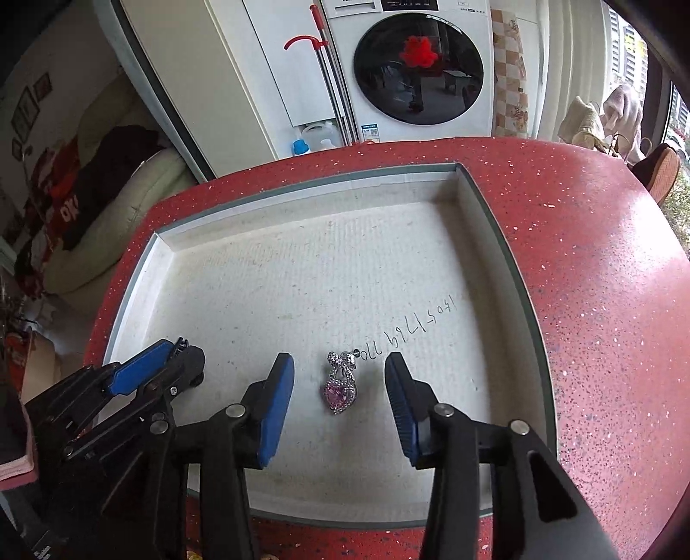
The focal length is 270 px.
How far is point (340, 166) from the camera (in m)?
0.258
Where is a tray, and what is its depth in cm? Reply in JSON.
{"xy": [377, 261], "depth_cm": 17.5}
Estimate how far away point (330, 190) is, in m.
0.192
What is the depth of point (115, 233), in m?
0.596
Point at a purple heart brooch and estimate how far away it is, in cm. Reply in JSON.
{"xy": [339, 390], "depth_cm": 12.8}
